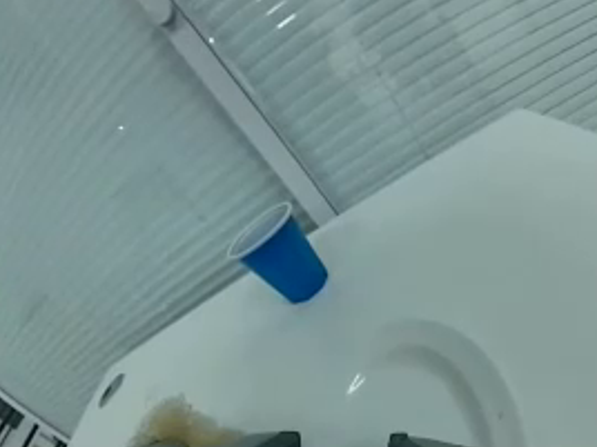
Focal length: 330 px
width of the blue cup at pixel column 286, row 259 in meters? Answer: Approximately 0.054 m.
How far does the camera sit from the sponge at pixel column 168, row 421 in meters? Answer: Approximately 0.176 m.
